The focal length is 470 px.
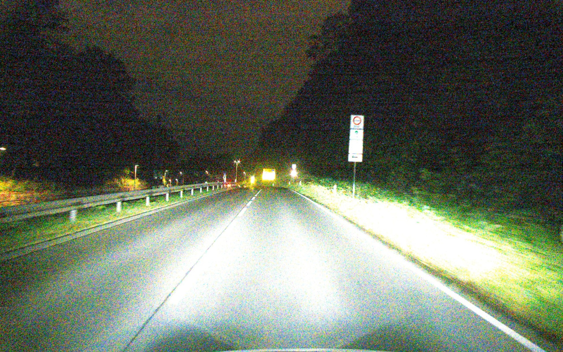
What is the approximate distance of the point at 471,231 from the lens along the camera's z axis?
6.70 meters

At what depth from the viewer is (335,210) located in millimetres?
20092

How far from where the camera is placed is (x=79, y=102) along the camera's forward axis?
4252 centimetres

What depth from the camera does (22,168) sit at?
41041mm

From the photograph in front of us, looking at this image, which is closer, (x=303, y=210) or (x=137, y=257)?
(x=137, y=257)

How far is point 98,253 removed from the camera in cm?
936

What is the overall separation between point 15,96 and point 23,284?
2751 cm

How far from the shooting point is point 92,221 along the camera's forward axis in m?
13.8

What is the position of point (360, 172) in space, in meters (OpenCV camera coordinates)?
(4.22, -0.03, 26.79)

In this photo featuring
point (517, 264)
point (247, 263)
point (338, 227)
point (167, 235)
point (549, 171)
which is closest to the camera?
point (517, 264)

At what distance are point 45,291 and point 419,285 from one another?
5.12m

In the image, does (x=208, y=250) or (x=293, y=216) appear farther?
(x=293, y=216)

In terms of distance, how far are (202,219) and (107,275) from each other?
8.91 m

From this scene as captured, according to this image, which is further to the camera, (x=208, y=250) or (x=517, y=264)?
(x=208, y=250)

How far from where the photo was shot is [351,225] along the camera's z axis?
47.9 ft

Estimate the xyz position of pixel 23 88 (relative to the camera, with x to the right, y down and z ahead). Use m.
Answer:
(-16.75, -5.17, 30.15)

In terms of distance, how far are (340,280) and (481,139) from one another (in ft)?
17.3

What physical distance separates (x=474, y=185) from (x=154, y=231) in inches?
327

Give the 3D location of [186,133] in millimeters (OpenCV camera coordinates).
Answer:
(-10599, -4090, 50476)

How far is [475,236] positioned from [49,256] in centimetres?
755

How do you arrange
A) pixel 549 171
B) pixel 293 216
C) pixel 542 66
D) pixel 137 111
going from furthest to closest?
pixel 137 111 > pixel 293 216 > pixel 542 66 > pixel 549 171

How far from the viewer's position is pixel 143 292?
20.3ft

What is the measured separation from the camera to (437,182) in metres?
9.70
